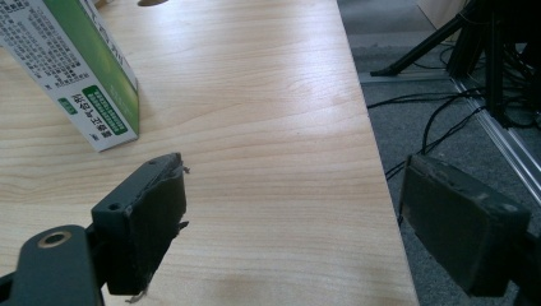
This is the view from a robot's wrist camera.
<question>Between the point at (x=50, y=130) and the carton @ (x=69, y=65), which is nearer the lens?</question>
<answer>The carton @ (x=69, y=65) sits closer.</answer>
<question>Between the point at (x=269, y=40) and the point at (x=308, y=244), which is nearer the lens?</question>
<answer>The point at (x=308, y=244) sits closer.</answer>
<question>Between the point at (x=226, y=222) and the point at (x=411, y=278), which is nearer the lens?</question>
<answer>The point at (x=411, y=278) sits closer.</answer>
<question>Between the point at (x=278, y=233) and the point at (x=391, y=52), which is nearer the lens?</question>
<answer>The point at (x=278, y=233) sits closer.</answer>
